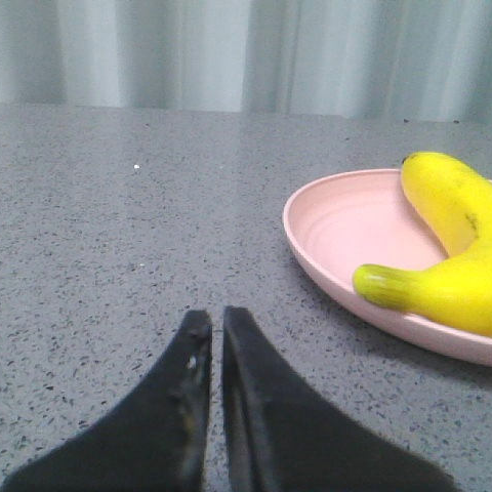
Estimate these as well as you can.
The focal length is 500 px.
forward reach from the gripper tips to the pink plate @ <349, 220>: 221 mm
the banana @ <485, 291> forward separation from the fingertips along the gripper's pointing direction: 87 mm
the pink plate @ <349, 220> left or right of hand: right
the banana @ <485, 291> lateral offset from the fingertips: right by 112 mm
